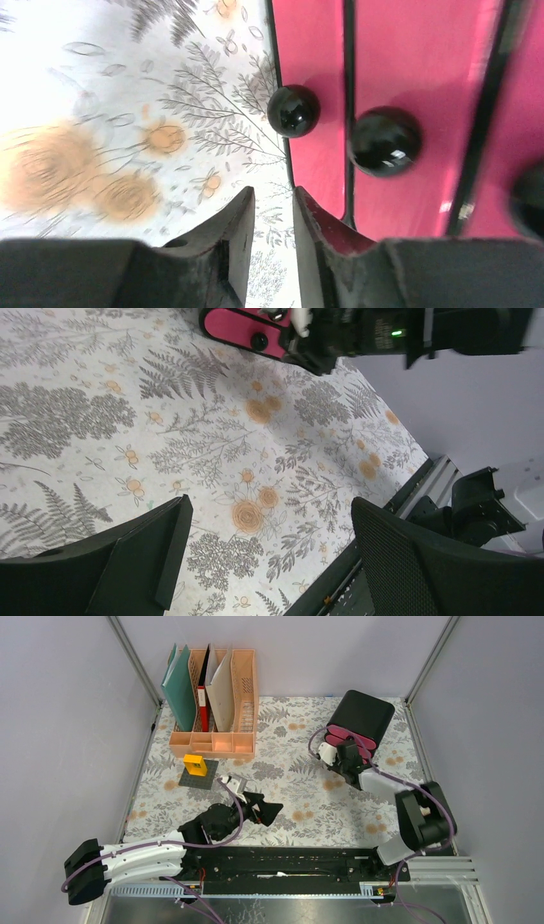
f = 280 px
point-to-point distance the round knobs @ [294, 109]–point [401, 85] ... 5.6 cm
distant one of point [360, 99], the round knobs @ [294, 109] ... the round knobs @ [294, 109]
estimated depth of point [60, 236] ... 13.8 cm
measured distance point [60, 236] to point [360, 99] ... 16.2 cm
